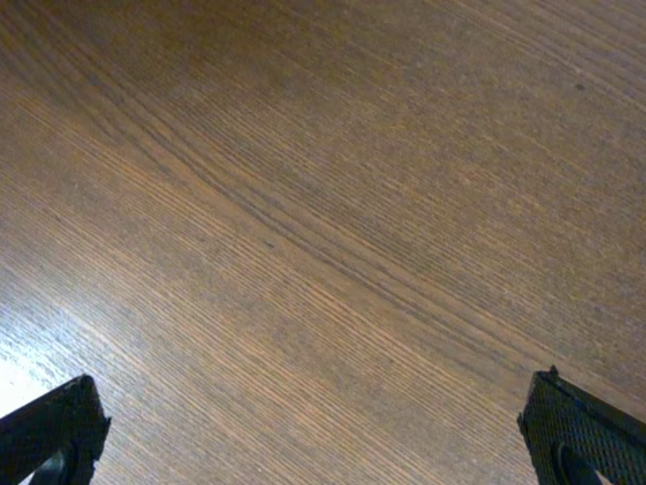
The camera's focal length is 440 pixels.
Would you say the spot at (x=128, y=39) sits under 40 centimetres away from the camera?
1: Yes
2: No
1
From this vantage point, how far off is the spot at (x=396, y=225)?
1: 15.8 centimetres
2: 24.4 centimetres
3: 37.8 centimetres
2
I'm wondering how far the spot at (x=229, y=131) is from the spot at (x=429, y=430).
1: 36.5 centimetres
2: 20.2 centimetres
2
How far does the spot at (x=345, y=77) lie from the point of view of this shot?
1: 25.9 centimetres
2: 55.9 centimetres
1
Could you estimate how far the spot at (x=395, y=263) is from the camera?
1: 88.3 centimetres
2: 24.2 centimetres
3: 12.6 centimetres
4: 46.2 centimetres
2
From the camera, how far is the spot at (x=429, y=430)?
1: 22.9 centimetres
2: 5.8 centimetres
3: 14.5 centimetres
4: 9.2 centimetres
1
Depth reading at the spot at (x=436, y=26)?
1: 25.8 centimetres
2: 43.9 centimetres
1
